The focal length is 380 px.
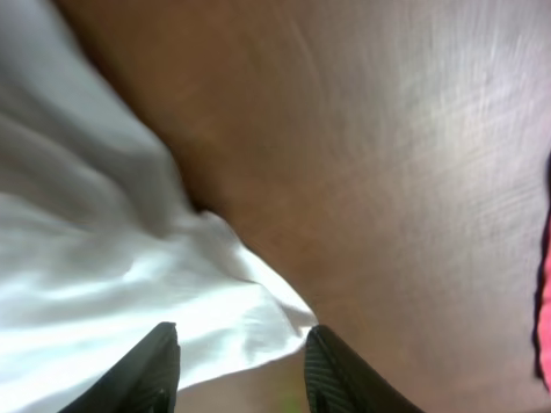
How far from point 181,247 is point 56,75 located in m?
0.06

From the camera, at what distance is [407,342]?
0.16 meters

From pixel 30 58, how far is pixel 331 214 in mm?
84

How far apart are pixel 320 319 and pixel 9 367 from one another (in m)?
0.12

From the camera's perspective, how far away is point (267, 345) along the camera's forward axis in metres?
0.15

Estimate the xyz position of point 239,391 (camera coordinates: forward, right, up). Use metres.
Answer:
(0.177, -0.017, -0.088)

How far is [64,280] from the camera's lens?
11.1 cm

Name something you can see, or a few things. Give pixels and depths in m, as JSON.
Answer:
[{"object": "white cloth", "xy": [49, 231], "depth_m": 0.102}]

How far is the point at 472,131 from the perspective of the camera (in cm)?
10.0

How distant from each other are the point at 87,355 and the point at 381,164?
4.93 inches

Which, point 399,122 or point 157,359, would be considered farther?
point 399,122

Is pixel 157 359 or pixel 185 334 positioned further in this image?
pixel 185 334

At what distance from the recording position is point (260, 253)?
0.12 m

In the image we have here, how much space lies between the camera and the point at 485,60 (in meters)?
0.09

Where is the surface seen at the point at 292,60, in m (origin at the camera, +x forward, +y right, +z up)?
(0.082, 0.004, 0.032)

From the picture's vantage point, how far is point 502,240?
0.423 feet

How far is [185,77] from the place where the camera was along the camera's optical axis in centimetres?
8.1

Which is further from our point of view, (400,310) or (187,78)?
(400,310)
